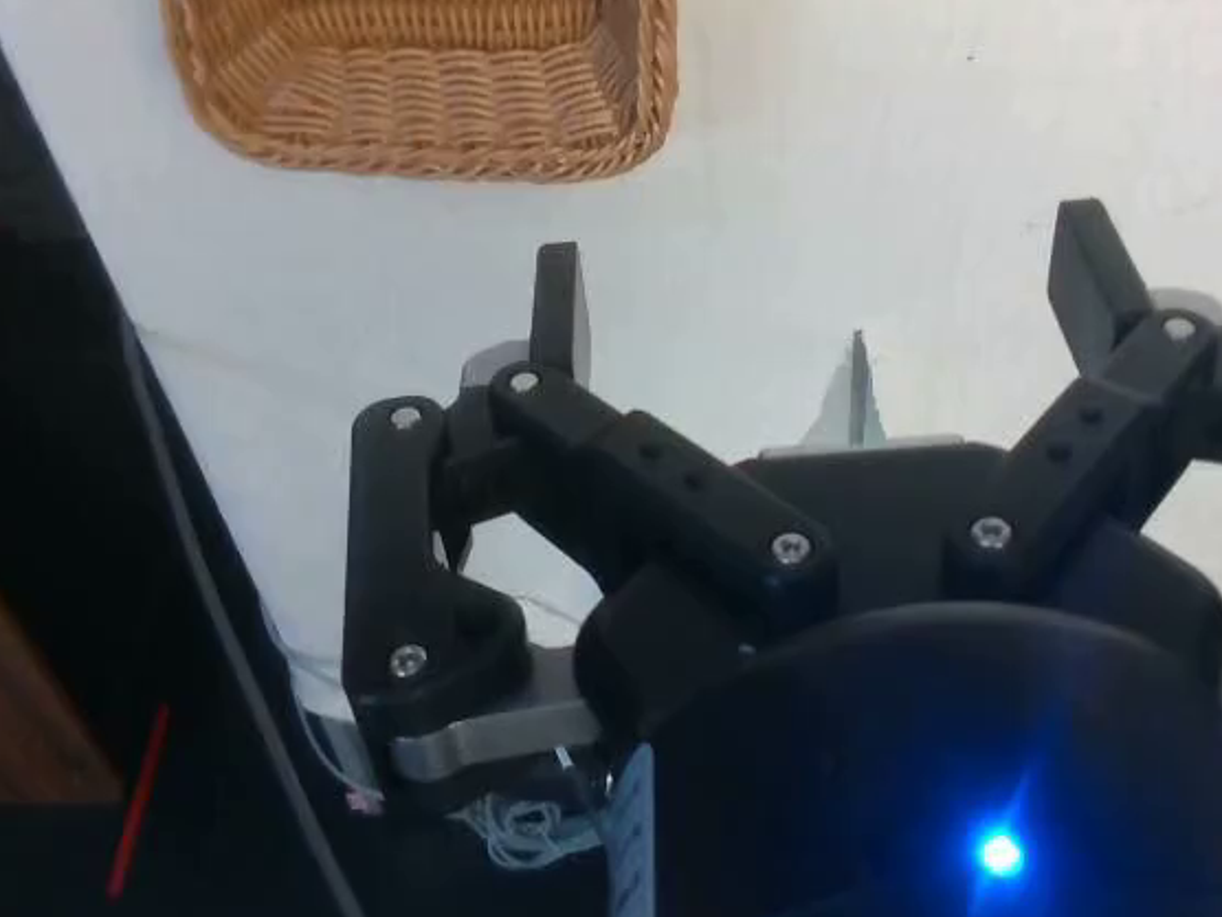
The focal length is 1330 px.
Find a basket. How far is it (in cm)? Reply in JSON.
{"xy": [398, 29], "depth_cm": 56.2}
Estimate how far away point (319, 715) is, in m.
1.002
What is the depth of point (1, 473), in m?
1.230
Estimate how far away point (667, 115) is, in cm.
52.9
